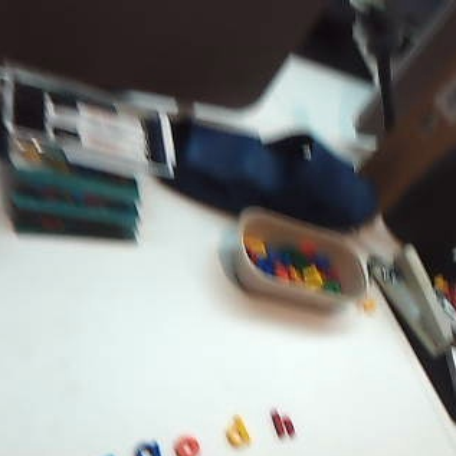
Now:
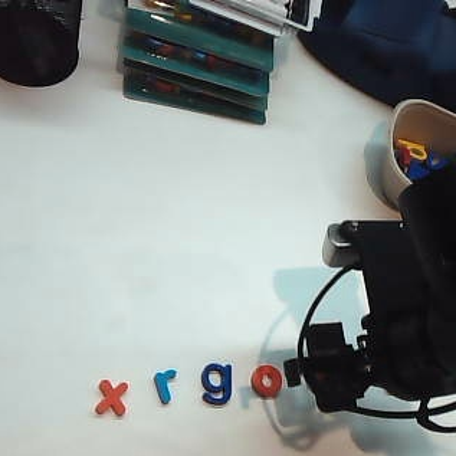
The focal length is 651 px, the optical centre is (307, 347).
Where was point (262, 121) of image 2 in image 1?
[135, 241]
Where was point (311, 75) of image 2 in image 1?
[168, 199]
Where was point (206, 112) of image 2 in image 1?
[87, 239]
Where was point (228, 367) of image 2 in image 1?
[155, 444]
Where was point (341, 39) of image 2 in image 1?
[186, 171]
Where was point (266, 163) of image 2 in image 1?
[145, 274]
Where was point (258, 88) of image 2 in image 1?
[127, 216]
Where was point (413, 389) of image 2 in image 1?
moved
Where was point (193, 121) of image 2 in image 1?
[79, 248]
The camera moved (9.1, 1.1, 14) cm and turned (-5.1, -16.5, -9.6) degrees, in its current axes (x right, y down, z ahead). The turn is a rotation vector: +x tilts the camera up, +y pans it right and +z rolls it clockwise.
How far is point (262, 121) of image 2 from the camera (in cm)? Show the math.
Same point in image 1: (135, 241)
Lens distortion: small
With the camera's turn undone = (135, 241) rotated by (5.1, 16.5, 9.6) degrees = (349, 173)
Disparity in x = 349 - 262 = 87 px
Pixels from centre = 349 - 307 = 42 px
Depth = (focal length * move right - pixels from centre * move ahead) / disparity = (651 * 9.1 - 42 * 14) / 87 = (5924.1 - 588) / 87 = 5336.1 / 87 = 61.3 cm
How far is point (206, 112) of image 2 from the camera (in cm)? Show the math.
Same point in image 1: (87, 239)
Lens distortion: small
With the camera's turn undone = (87, 239) rotated by (5.1, 16.5, 9.6) degrees = (304, 166)
Disparity in x = 304 - 206 = 98 px
Pixels from centre = 304 - 307 = -3 px
Depth = (focal length * move right - pixels from centre * move ahead) / disparity = (651 * 9.1 - (-3) * 14) / 98 = (5924.1 - (-42)) / 98 = 5966.1 / 98 = 60.9 cm
